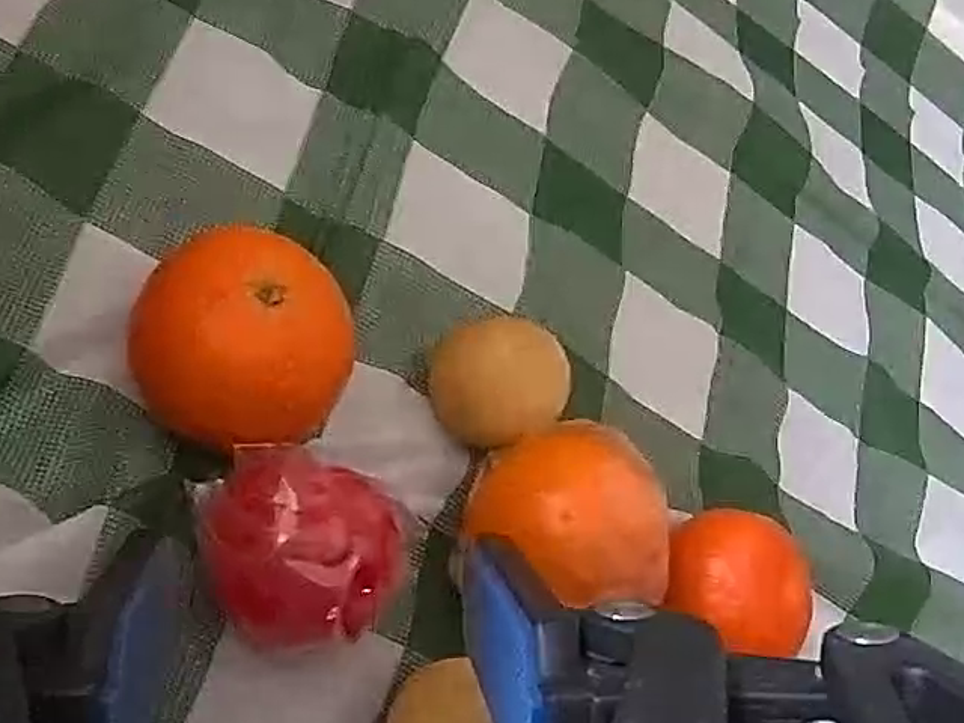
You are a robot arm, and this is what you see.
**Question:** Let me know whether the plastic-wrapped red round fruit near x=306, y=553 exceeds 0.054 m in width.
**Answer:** No.

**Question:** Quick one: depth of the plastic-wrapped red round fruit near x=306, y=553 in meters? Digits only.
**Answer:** 0.167

